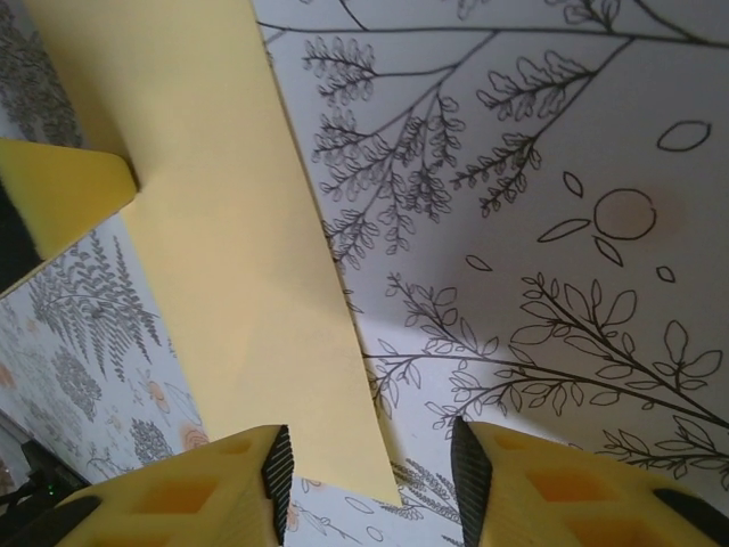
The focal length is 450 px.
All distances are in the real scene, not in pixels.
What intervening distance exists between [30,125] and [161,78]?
0.106 meters

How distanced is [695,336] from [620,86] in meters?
0.043

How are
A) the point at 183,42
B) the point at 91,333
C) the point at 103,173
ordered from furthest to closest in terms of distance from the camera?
1. the point at 91,333
2. the point at 103,173
3. the point at 183,42

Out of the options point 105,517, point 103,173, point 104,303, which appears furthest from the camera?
point 104,303

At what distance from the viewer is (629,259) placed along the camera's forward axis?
0.245ft

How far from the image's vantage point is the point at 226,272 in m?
0.144

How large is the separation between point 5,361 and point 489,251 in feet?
1.525

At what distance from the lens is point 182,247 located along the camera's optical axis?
0.503ft

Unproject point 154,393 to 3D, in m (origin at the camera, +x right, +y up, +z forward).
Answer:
(-0.104, -0.059, 0.215)

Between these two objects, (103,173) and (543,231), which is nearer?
(543,231)

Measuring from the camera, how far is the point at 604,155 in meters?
0.071

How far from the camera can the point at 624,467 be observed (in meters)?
0.069

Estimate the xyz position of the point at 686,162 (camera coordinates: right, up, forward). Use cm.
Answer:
(4.7, 1.6, 6.5)

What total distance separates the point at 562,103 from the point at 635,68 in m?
0.011

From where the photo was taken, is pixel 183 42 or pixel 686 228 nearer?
pixel 686 228

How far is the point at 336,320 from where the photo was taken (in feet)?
0.399

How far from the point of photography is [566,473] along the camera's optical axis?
2.71 inches

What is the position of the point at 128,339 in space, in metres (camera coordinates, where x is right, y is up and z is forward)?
(-0.114, -0.031, 0.210)

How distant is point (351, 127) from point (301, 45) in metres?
0.021

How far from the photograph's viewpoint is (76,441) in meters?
0.342

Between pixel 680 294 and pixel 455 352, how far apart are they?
46mm

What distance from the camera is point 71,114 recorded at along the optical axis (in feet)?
0.545

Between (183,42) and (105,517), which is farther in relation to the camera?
(183,42)
